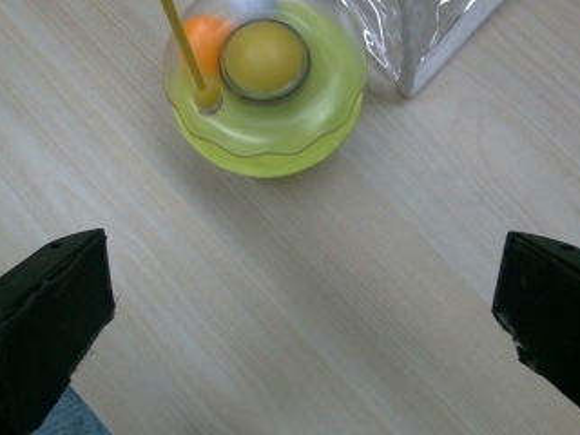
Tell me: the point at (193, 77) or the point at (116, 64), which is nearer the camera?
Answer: The point at (193, 77) is nearer the lens.
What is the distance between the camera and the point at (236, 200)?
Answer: I'd say 20.9 centimetres.
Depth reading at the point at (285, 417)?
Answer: The camera is 20.0 centimetres from the point at (285, 417).
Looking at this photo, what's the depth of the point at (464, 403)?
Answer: Maybe 20.3 centimetres.
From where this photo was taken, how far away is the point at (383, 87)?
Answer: 21.6 centimetres or so.
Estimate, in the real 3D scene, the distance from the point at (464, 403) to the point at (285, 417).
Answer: Roughly 9.1 centimetres.
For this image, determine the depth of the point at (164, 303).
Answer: The camera is 20.3 centimetres from the point at (164, 303).
